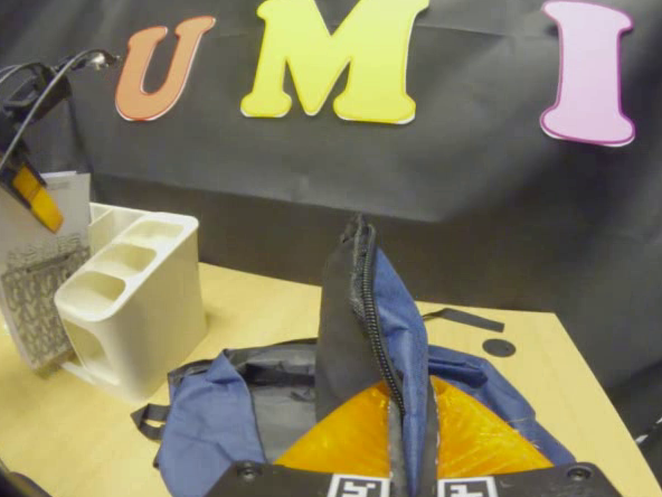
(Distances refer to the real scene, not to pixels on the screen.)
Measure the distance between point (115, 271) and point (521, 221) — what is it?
610 mm

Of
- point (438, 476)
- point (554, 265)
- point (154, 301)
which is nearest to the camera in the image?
point (438, 476)

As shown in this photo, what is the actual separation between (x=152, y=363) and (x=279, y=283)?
15.29 inches

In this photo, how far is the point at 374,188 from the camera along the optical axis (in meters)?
0.614

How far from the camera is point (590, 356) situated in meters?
0.549

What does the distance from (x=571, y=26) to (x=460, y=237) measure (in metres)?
0.460

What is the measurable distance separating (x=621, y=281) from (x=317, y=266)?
22.39 inches

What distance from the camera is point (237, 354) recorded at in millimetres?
425

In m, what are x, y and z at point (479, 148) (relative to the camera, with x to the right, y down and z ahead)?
(0.228, -0.182, 0.525)

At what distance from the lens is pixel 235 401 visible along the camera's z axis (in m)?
0.362

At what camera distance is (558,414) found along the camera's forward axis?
1.151 feet

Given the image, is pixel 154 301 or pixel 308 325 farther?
pixel 308 325

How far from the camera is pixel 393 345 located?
5.47 inches

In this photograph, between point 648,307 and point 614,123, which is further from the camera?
point 648,307

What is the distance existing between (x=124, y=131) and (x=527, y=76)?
2.998 feet

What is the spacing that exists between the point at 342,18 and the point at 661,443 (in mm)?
1227

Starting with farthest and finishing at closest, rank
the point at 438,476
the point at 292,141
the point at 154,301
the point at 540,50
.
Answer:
the point at 292,141
the point at 540,50
the point at 154,301
the point at 438,476

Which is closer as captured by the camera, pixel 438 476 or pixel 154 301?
pixel 438 476

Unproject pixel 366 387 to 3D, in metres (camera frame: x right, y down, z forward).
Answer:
(0.012, 0.065, 0.141)

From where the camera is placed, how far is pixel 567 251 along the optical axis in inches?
20.74

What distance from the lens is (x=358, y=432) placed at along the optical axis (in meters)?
0.098

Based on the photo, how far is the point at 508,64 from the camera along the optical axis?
0.467 m

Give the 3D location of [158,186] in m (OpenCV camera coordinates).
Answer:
(-0.418, -0.163, 0.793)
